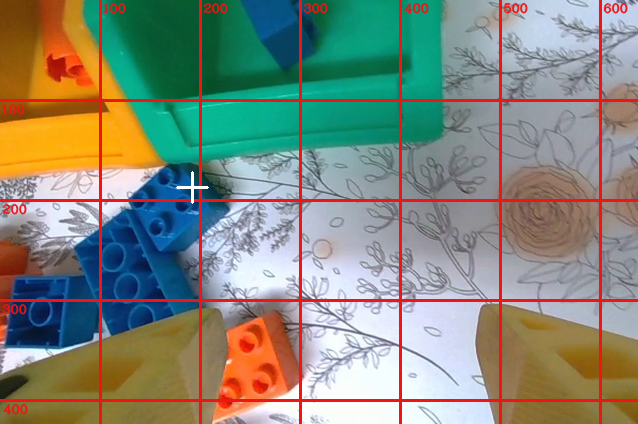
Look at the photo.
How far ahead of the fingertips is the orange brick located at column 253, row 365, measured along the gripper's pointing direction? The orange brick located at column 253, row 365: 1.9 in.
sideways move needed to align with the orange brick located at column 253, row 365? 1.5 in to the left, more or less.
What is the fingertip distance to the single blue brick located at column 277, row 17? About 5.3 in from the single blue brick located at column 277, row 17.
